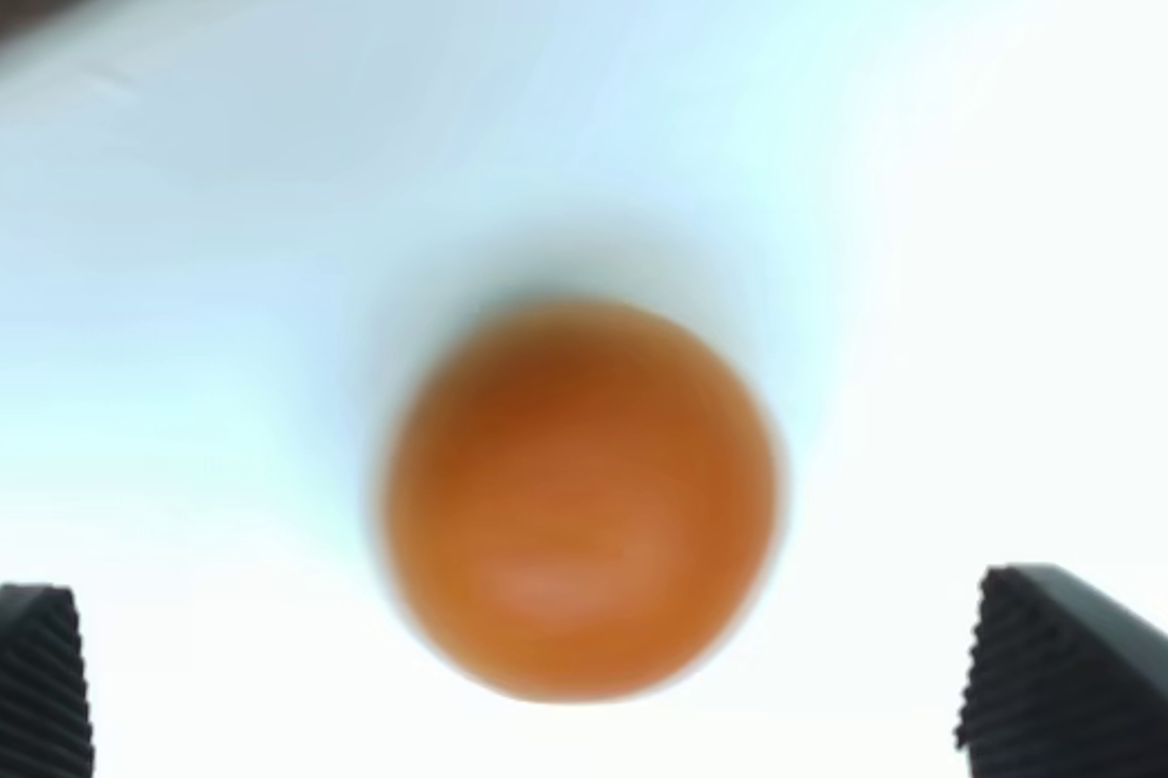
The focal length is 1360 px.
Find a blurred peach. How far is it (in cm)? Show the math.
Location: (579, 498)
Opposite edges: (472, 673), (686, 331)
Span in the image = √((686 − 472)² + (673 − 331)²) = 403 px
True span ≈ 6.8 cm
Distance = focal length × true span / span in the image = 1360 × 6.8 / 403 = 22.9 cm
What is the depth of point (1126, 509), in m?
0.239
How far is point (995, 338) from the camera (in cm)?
23.8
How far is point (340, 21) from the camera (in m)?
0.238
